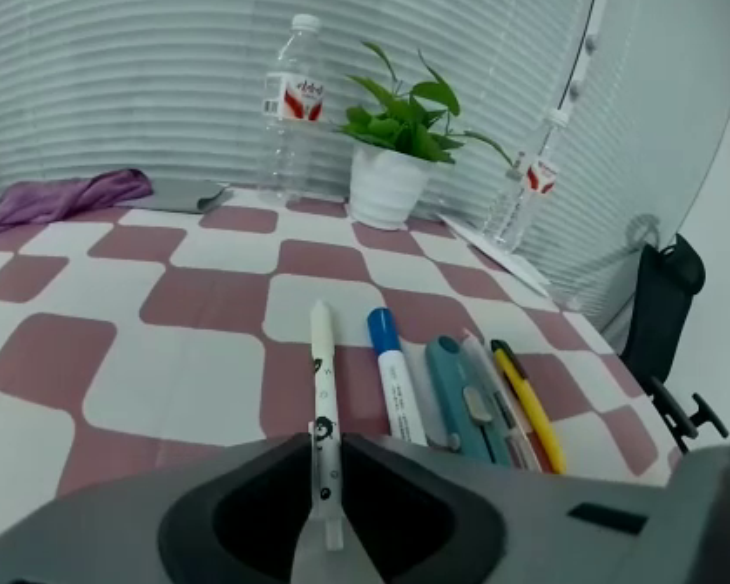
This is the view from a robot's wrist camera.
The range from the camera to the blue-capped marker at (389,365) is 146 millimetres.
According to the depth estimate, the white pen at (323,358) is 140 millimetres from the camera.
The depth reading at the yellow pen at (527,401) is 163 millimetres.
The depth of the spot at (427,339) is 195 millimetres.
